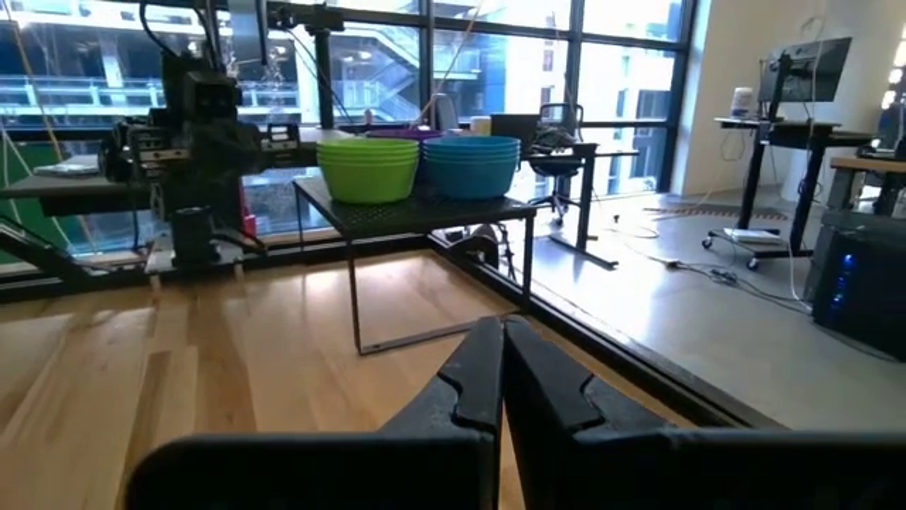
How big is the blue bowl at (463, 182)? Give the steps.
True size ≈ 10.3 cm
Edges: (428, 180), (513, 178)
Size in pixels = √((513 − 428)² + (180 − 178)²) = 85 px
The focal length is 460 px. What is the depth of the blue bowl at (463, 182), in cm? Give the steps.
Depth = focal length × true size / size in pixels = 460 × 10.3 / 85 = 55.7 cm
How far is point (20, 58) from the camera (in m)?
2.514
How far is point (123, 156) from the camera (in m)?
0.486
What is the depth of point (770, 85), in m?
3.308
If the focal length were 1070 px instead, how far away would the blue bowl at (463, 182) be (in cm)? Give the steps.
Depth = focal length × true size / size in pixels = 1070 × 10.3 / 85 = 129.7 cm
